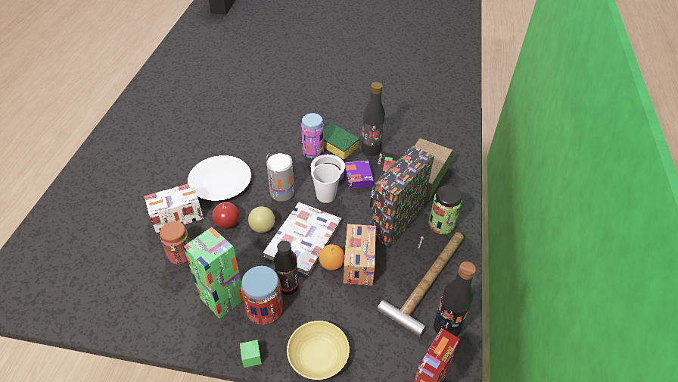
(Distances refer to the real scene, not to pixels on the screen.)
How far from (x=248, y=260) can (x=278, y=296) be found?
0.193 m

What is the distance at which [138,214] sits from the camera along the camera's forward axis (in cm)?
136.5

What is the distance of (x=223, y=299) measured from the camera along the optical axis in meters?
1.132

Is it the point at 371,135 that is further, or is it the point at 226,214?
the point at 371,135

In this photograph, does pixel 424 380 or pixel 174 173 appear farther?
pixel 174 173

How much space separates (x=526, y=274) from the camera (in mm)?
1707

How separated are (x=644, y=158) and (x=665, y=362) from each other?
0.382m

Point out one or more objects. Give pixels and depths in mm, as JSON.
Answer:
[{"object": "bottle", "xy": [373, 123], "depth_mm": 1440}, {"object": "box", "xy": [400, 195], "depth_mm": 1179}]

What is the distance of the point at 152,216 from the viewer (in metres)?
1.280

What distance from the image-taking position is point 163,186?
1.436 m

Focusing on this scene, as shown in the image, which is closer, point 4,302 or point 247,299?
point 247,299

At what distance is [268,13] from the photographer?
2.084 metres

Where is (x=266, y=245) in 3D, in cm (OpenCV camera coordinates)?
(-18.1, 13.8, 130.5)

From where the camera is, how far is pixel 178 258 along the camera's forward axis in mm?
1241

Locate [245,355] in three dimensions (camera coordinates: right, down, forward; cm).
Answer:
(-19.2, 33.8, 106.9)

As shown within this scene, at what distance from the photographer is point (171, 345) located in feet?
3.675

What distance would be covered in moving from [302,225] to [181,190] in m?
0.319

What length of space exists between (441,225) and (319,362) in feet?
1.503
